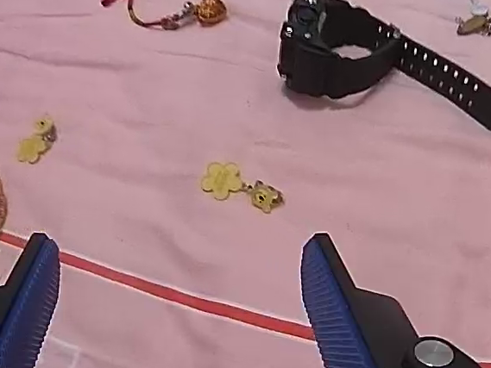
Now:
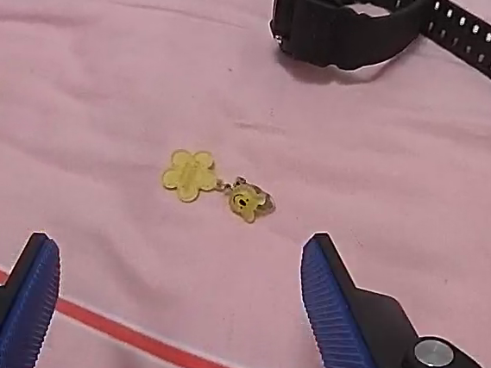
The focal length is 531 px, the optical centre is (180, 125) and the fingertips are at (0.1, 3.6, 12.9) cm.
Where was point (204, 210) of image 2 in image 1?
[233, 205]
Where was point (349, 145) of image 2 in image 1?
[339, 154]
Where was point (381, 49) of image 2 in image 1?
[363, 81]
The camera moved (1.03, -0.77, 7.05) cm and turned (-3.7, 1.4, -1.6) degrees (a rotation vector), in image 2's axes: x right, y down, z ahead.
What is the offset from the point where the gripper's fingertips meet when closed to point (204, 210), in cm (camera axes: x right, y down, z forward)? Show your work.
Same point in image 1: (233, 205)
Lens distortion: small
Corrected for the turn = (233, 205) rotated by (3.7, -1.4, 1.6) degrees = (218, 171)
Shift in y = 171 - 210 = -39 px
Pixels from centre = 171 - 125 = 46 px
Depth = (focal length · move down - pixels from centre · move ahead) / shift = (531 · (-0.77) - 46 · 7.05) / (-39) = (-408.87 - 324.3) / (-39) = -733.17 / (-39) = 18.8 cm
Right of the camera = (x - centre x) · depth / focal length = (204 - 180) · 18.8 / 531 = 0.8 cm
Down from the camera = (y - centre y) · depth / focal length = (210 - 125) · 18.8 / 531 = 3.0 cm
Offset = (right, down, depth) - fingertips = (0.8, 3.0, 18.8) - (0.1, 3.6, 12.9) = (0.7, -0.6, 5.9) cm
Between the fingers? no
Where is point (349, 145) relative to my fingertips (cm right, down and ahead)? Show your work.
Same point in image 1: (339, 154)
Lens distortion: small
Corrected for the turn = (339, 154) rotated by (3.7, -1.4, 1.6) degrees = (324, 124)
Shift in x = 324 - 349 = -25 px
Pixels from centre = 324 - 180 = 144 px
Depth = (focal length · move right - pixels from centre · move ahead) / shift = (531 · 1.03 - 144 · 7.05) / (-25) = (546.93 - 1015.2) / (-25) = -468.27 / (-25) = 18.7 cm
Right of the camera ≈ 6.2 cm
Down from the camera ≈ 0.7 cm
Offset = (right, down, depth) - fingertips = (6.2, 0.7, 18.7) - (0.1, 3.6, 12.9) = (6.1, -2.9, 5.8) cm
Between the fingers? no
